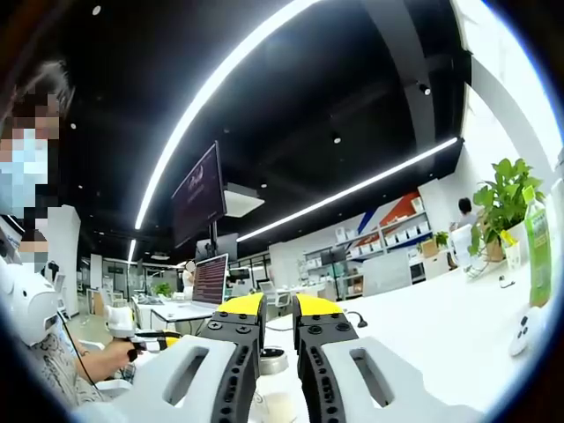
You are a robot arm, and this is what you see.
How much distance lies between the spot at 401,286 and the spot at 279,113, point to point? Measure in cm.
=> About 233.6 centimeters
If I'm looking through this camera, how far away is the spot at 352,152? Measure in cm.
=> About 306.8 centimeters
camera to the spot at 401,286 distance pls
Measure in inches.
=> About 44.2 inches
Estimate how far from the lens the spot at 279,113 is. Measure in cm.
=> About 217.7 centimeters
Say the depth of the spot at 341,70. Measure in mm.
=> About 1624 millimeters
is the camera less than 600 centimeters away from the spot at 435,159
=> Yes
